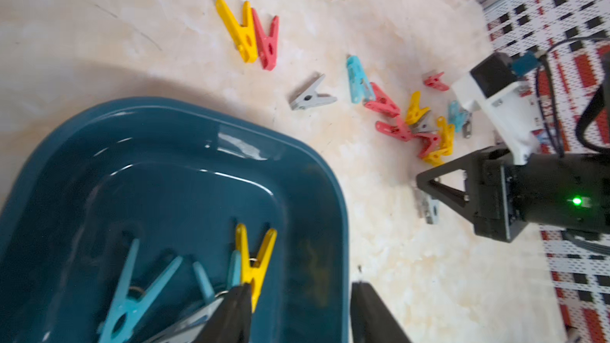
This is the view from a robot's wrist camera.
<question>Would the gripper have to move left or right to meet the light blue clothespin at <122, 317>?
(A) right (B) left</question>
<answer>(B) left</answer>
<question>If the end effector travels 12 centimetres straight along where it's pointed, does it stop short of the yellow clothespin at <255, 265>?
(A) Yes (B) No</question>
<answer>(B) No</answer>
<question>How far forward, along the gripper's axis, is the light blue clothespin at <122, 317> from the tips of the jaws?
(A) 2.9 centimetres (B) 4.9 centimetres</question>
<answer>(A) 2.9 centimetres</answer>
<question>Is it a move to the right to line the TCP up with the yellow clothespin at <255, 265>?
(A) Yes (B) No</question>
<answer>(B) No</answer>
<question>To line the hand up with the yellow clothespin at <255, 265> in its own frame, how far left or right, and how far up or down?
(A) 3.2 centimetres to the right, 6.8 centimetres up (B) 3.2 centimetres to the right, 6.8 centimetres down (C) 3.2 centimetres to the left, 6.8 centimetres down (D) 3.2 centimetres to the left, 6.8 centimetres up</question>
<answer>(C) 3.2 centimetres to the left, 6.8 centimetres down</answer>
